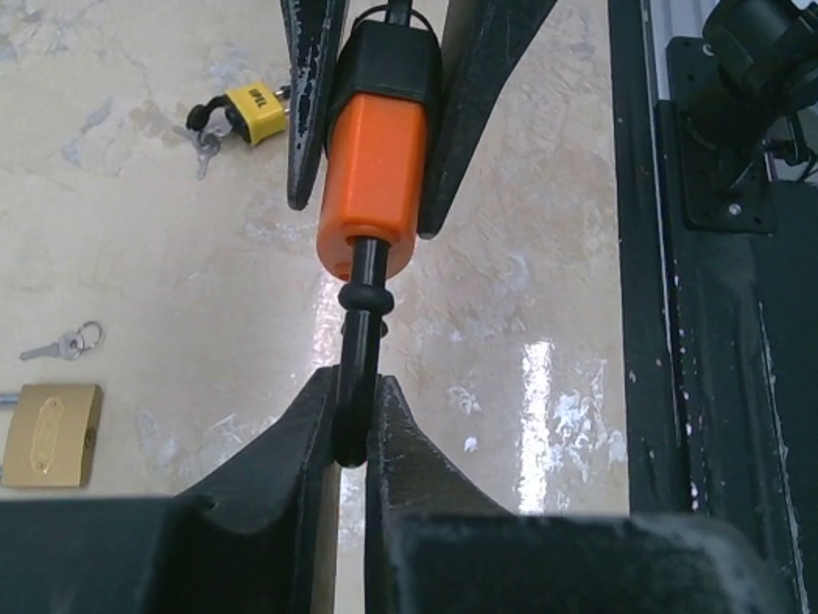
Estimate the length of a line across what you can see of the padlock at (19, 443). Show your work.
Actual size ≈ 6.0 cm
Endpoints: (19, 393), (19, 486)
Size in pixels = 486 - 393 = 93 px
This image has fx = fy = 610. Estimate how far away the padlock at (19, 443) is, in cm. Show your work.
Depth = focal length · actual size / size in pixels = 610 · 6.0 / 93 = 39.4 cm
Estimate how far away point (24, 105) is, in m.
0.518
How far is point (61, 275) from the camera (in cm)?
45.5
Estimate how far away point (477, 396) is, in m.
0.426
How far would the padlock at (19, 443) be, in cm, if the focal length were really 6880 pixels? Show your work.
Depth = focal length · actual size / size in pixels = 6880 · 6.0 / 93 = 443.9 cm
